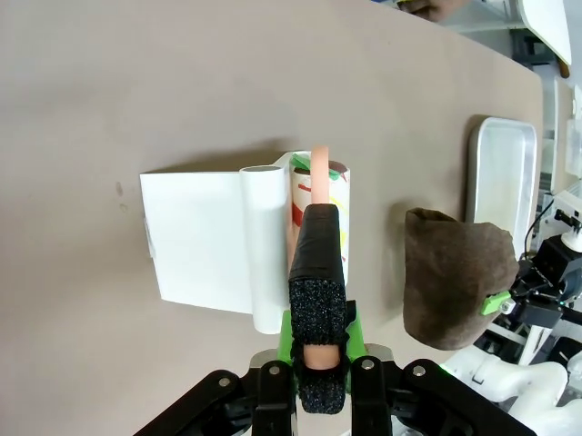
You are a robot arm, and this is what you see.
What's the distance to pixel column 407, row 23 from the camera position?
~32.3 cm
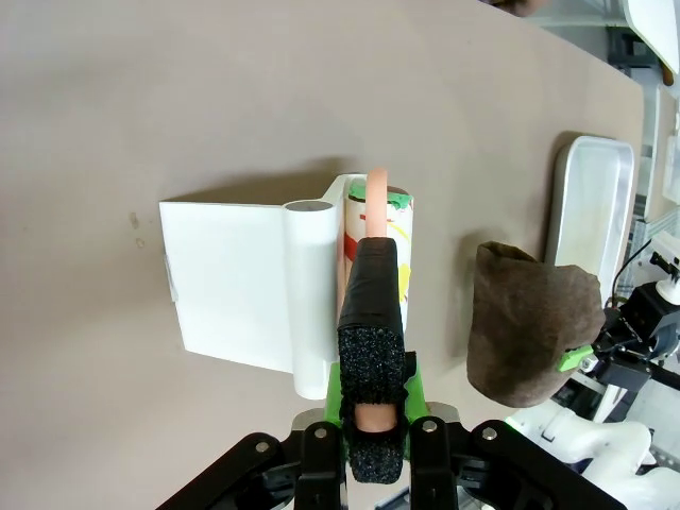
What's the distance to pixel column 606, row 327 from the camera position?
~33.1 cm
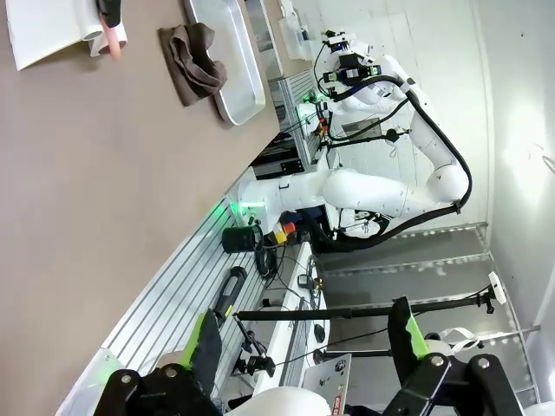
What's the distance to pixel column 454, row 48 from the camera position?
~280.6 cm
